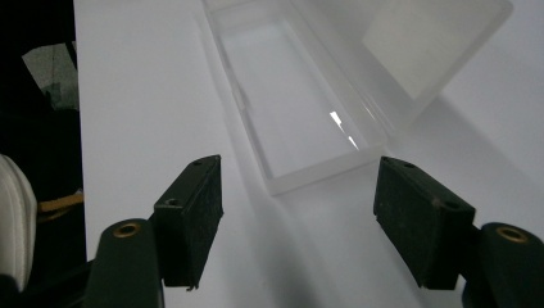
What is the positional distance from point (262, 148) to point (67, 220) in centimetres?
22.7

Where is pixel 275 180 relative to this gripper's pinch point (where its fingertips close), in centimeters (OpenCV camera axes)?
(-0.7, 0.9, 5.1)

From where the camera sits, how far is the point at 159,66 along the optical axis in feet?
0.773

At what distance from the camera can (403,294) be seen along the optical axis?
126 millimetres

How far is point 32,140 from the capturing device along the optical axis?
0.313 meters

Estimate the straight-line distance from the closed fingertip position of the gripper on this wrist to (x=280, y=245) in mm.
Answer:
52

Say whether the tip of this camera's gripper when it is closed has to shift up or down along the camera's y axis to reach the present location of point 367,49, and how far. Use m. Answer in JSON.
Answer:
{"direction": "up", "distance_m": 0.070}

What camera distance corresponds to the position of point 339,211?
0.150 m

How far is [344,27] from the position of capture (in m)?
0.235

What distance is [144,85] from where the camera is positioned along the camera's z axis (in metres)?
0.224

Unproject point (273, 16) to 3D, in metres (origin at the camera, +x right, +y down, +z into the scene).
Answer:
(0.002, -0.127, 0.255)

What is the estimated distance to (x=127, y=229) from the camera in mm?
67

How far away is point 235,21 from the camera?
25.8 cm

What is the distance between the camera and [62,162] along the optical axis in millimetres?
302

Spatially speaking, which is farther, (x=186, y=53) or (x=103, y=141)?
(x=186, y=53)

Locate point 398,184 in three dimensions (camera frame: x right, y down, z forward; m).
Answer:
(0.040, 0.009, 0.087)

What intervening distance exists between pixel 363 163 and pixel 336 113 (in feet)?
0.135

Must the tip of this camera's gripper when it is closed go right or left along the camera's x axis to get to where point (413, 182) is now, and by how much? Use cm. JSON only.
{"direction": "right", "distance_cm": 3.2}

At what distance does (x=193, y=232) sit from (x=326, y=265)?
0.087m

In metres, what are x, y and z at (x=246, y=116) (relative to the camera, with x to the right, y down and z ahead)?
(-0.017, -0.026, 0.194)

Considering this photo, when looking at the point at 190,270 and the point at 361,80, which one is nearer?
the point at 190,270

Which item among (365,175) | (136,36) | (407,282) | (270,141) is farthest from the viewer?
(136,36)

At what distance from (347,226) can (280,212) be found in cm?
3.6

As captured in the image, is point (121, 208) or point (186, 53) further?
point (186, 53)

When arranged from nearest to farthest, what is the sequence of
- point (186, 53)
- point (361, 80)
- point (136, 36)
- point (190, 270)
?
point (190, 270)
point (361, 80)
point (186, 53)
point (136, 36)

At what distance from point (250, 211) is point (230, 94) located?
94 millimetres

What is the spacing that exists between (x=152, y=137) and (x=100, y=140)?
0.039 m
